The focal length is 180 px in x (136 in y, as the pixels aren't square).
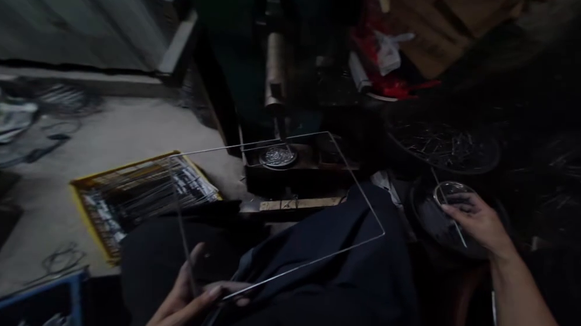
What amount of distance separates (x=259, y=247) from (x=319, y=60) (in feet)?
2.29

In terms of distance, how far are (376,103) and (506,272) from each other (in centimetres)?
80.3

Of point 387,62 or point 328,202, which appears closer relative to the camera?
point 387,62

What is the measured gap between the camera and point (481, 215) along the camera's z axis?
9.94 inches

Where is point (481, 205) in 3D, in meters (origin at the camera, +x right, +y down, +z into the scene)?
(0.344, 0.104, 0.262)

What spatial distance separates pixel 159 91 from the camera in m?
1.30

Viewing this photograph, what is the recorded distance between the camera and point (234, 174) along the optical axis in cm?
114.6

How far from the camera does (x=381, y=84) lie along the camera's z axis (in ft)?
2.42

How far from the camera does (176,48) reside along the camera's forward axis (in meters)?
0.41

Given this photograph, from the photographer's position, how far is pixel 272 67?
33.9cm

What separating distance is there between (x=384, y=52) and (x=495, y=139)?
1.945ft

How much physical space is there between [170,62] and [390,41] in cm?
62.7

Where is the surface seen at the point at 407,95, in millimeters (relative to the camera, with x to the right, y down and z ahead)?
(545, -420, 752)

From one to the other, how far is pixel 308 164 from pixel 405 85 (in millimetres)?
690

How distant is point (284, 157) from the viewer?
0.89 meters

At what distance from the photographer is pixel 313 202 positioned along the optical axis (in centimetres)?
90.8

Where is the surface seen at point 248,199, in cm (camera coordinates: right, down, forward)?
(-20.6, 26.0, 106.7)

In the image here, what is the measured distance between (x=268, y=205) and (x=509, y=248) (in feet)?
2.69

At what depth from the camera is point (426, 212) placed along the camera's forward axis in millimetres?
578
